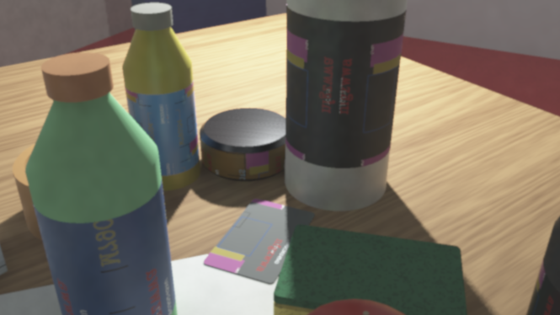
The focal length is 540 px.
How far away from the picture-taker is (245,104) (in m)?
0.615

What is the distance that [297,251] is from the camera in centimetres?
35.2

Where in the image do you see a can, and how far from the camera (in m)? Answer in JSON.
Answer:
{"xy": [244, 144], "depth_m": 0.461}

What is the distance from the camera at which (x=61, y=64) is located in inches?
9.90

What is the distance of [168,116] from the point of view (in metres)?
0.430

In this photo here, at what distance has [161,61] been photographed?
16.22 inches

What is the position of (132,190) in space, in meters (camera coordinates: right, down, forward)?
(-0.071, 0.016, 0.263)

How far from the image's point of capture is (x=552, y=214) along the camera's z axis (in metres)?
0.435

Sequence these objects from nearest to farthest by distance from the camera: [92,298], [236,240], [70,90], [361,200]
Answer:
[70,90] → [92,298] → [236,240] → [361,200]

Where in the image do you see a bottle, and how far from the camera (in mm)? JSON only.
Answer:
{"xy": [162, 93], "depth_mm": 420}

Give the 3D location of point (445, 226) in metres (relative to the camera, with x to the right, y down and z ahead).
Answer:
(0.129, 0.053, 0.421)

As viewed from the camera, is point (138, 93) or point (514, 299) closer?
point (514, 299)

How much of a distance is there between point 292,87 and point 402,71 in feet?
1.109

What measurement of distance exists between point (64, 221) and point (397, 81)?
0.845 ft

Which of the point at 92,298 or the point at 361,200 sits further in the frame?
the point at 361,200

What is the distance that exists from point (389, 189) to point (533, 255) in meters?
0.124

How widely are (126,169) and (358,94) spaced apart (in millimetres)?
188

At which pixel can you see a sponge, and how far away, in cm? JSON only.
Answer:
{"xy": [375, 277], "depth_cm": 33.1}

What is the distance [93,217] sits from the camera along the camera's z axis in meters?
0.259

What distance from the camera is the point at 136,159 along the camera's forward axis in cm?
26.4
